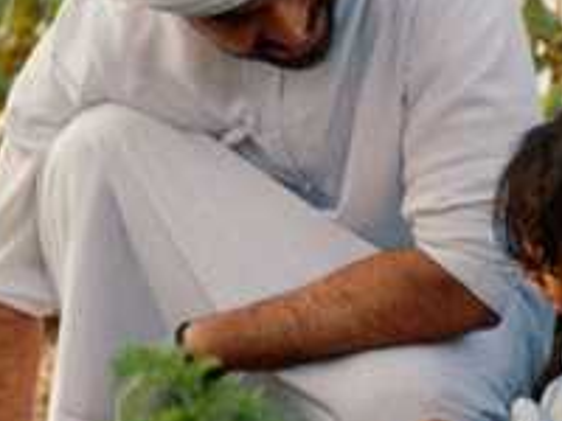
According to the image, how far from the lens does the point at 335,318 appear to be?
309 cm

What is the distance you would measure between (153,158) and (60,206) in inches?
6.3

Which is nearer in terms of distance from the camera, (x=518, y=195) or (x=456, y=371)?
(x=518, y=195)

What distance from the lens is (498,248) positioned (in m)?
3.04

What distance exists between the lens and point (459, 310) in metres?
3.10

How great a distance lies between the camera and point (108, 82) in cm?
332

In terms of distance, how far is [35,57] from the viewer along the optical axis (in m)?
3.44

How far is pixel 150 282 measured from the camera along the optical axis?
130 inches

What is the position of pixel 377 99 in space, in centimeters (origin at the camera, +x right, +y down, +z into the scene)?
(13, -15, 319)

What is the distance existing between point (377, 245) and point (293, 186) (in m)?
0.16

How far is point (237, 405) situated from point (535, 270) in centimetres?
70

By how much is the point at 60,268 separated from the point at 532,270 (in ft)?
3.11

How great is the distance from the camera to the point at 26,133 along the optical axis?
3.41 metres

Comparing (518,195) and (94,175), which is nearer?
(518,195)

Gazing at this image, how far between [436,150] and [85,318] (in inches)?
22.2

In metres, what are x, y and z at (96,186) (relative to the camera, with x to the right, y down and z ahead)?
(-0.26, -0.03, 3.26)

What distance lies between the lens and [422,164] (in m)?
3.10

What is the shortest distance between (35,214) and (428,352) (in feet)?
2.13

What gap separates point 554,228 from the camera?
2535mm

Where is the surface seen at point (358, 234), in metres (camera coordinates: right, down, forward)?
(0.11, 0.03, 3.28)
